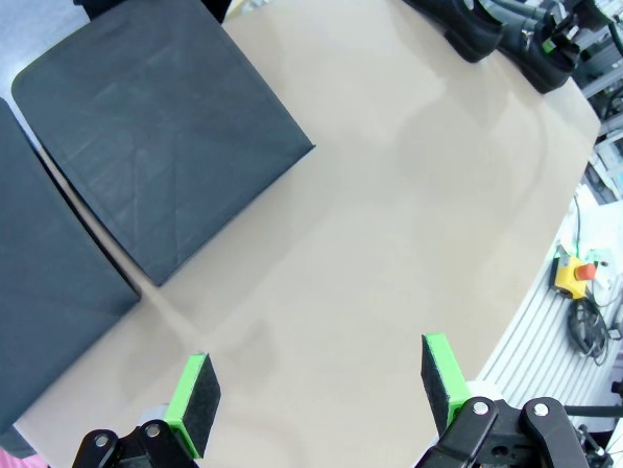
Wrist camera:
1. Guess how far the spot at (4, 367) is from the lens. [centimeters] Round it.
Approximately 25 cm.
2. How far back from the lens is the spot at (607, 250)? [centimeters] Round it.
Approximately 70 cm.
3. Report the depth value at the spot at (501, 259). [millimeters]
Approximately 521 mm.
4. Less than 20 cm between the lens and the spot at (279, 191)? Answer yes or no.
No.
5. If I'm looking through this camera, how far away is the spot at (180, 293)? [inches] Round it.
Approximately 15 in.
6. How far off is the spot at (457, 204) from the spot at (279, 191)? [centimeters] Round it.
Approximately 26 cm.
